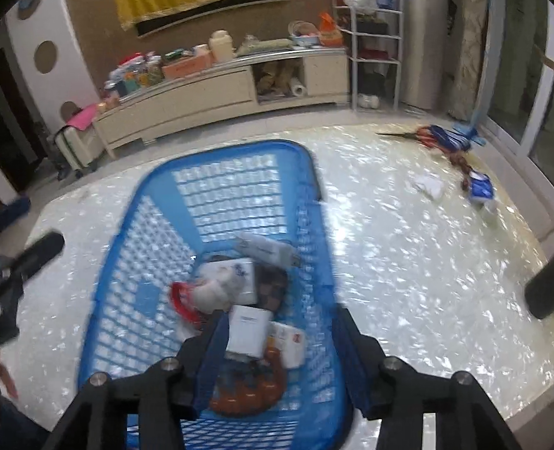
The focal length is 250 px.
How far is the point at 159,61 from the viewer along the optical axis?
1.28 metres

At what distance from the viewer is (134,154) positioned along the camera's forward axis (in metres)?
1.65

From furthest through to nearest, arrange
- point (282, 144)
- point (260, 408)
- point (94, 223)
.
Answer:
1. point (94, 223)
2. point (282, 144)
3. point (260, 408)

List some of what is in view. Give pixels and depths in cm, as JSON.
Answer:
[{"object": "white tube", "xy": [268, 251], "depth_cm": 29.2}]

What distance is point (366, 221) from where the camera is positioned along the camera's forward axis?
0.35m

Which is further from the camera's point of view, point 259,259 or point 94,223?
point 94,223

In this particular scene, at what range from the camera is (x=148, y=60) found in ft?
4.23

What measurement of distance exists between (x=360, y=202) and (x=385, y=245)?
8.7 centimetres

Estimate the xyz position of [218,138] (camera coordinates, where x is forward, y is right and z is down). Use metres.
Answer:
(1.536, -0.373, -0.558)

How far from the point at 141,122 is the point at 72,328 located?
1652mm

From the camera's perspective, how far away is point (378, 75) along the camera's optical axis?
1.54 m

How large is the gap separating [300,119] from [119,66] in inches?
57.09

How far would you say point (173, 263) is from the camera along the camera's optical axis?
0.911ft

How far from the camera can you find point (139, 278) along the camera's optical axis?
21.2 centimetres

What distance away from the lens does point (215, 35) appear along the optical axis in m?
1.22

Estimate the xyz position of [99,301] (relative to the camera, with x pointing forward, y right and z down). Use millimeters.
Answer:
(151, -135, 55)

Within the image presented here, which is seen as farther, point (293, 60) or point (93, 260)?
point (293, 60)

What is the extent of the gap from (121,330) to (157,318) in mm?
55
